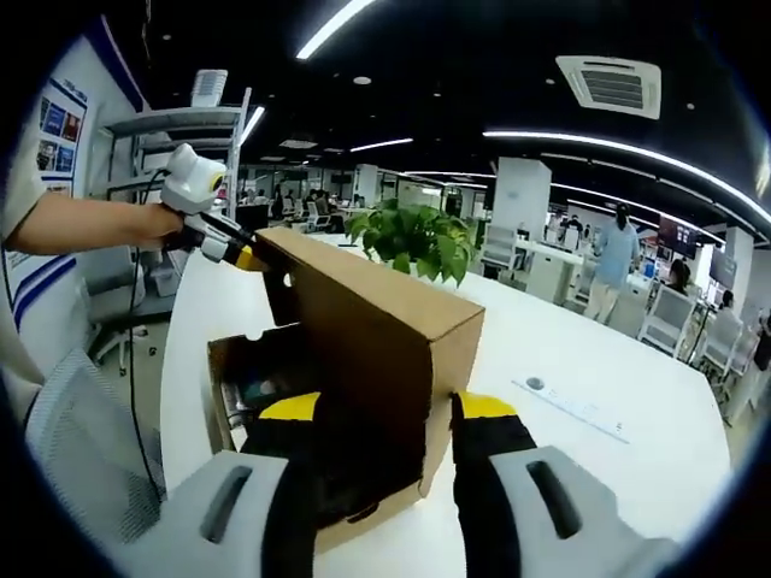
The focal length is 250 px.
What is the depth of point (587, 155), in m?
3.17
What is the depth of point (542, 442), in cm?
27.1
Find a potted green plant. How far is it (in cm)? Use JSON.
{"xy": [422, 235], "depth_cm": 63.9}
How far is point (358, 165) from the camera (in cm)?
586.0
